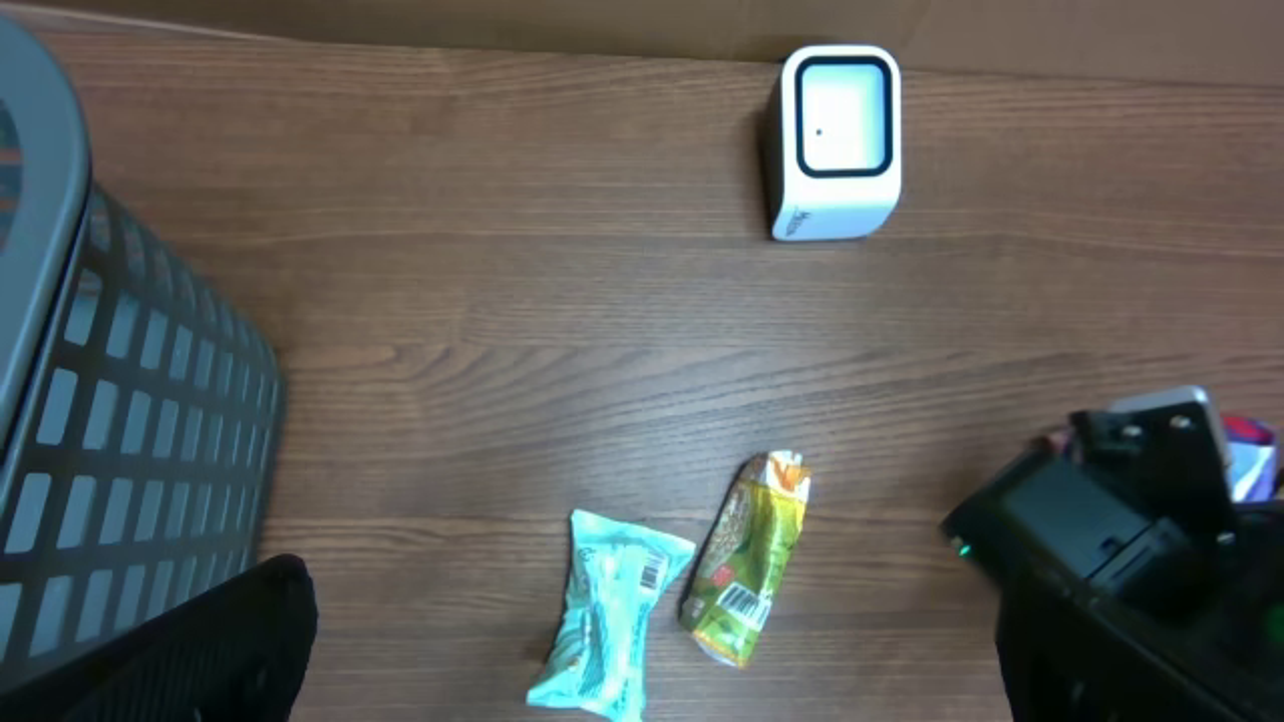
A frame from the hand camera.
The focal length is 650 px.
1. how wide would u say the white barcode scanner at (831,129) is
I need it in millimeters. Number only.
100
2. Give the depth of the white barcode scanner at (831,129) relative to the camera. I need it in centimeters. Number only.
46.6
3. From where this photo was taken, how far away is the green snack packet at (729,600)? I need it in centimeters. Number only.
40.6
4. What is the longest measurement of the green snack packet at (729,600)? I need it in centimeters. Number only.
13.5
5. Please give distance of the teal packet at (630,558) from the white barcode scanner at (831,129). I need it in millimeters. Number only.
332
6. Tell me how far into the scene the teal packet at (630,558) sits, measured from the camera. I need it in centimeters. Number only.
43.2
